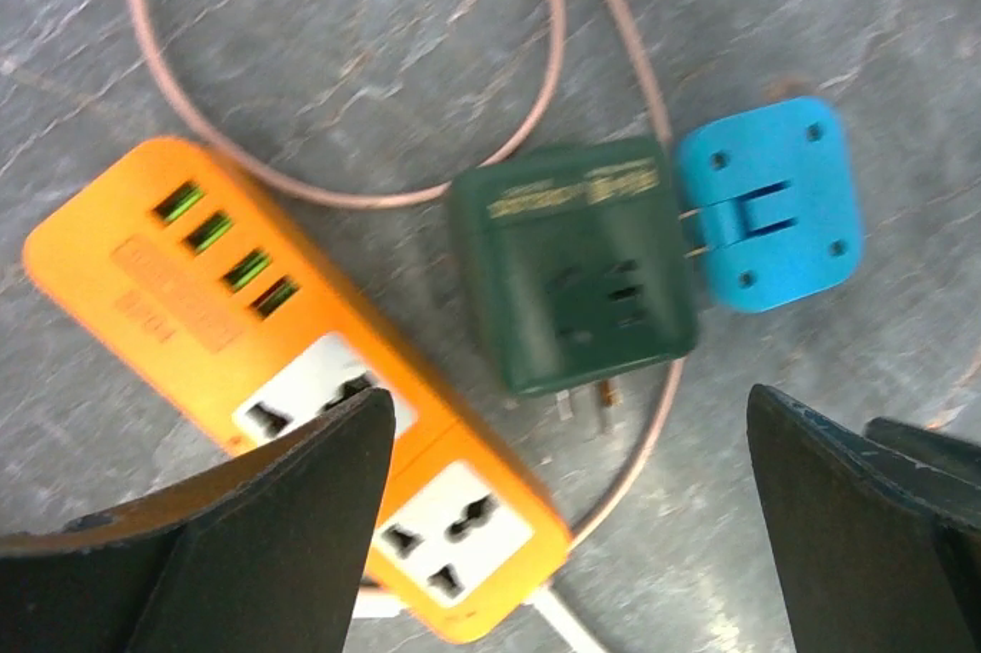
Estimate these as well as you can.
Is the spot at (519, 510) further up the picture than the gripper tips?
No.
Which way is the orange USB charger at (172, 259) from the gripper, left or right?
The orange USB charger at (172, 259)? left.
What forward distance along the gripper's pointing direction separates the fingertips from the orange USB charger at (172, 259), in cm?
Estimated 2.8 cm.
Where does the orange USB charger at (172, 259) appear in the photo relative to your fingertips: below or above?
In the photo, the orange USB charger at (172, 259) is above the fingertips.
